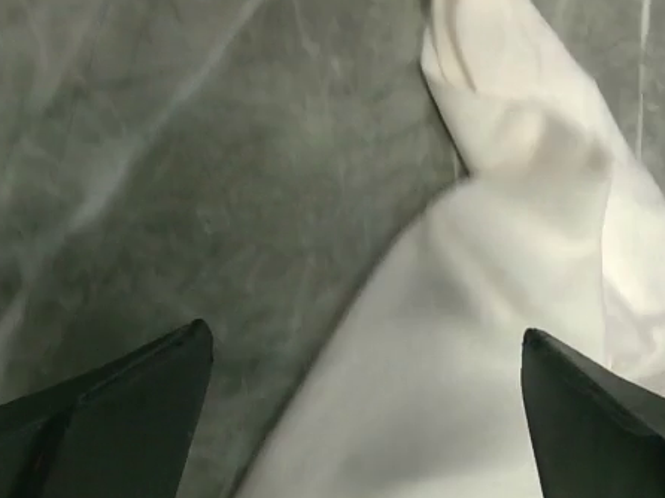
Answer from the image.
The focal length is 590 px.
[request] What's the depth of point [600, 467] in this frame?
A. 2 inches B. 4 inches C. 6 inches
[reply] B
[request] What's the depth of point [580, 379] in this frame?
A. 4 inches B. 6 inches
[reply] A
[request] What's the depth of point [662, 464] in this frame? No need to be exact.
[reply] 3 inches
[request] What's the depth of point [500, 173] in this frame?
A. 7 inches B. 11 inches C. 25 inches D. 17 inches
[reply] A
